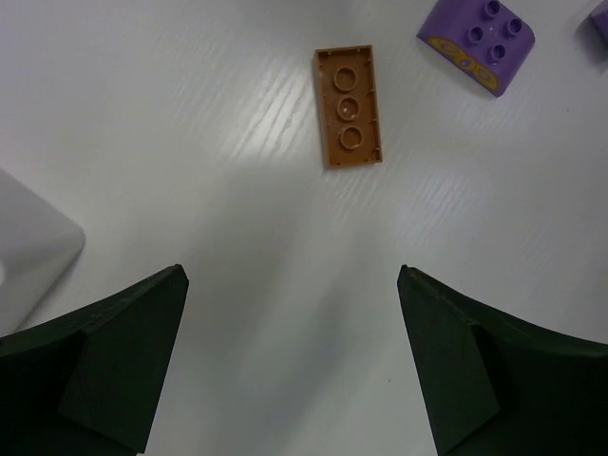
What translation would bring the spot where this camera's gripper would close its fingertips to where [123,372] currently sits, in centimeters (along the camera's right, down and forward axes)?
(-4.3, 2.1, -4.9)

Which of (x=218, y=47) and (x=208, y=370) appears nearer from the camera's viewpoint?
(x=218, y=47)

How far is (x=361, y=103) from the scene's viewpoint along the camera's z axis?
0.687 feet

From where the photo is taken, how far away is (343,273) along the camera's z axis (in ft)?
0.750

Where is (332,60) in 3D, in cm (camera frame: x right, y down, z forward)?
(1.4, -9.2, 20.3)

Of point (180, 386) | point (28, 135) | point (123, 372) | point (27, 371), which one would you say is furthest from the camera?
point (180, 386)

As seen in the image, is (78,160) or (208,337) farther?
(208,337)

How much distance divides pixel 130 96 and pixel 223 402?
188 millimetres

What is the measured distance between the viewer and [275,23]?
0.668ft

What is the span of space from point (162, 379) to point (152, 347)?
17mm

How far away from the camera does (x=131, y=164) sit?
8.09 inches

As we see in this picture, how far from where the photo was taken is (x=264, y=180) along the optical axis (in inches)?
8.47

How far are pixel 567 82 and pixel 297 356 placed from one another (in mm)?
239

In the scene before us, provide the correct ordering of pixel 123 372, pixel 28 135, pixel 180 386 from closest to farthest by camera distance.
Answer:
pixel 123 372 → pixel 28 135 → pixel 180 386

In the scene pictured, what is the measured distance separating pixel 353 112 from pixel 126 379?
0.170 m

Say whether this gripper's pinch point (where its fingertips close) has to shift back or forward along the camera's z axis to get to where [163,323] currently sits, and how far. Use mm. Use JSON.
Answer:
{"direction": "back", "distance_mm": 21}

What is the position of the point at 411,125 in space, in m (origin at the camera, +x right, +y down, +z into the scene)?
(0.062, -0.061, 0.221)

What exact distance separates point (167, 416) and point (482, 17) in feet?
0.963

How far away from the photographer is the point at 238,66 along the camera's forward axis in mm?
205

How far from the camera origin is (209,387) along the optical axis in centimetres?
22.9

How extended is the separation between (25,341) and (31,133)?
0.553 feet

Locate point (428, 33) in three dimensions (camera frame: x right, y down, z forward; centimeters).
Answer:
(6.8, -10.9, 20.7)

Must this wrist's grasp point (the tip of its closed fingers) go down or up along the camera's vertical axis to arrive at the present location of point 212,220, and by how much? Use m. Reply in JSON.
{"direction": "up", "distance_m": 0.023}

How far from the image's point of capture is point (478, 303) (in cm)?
10.1

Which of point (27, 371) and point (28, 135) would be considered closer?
point (27, 371)

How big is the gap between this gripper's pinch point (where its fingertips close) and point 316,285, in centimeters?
8.1

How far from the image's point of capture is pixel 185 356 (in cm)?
22.5
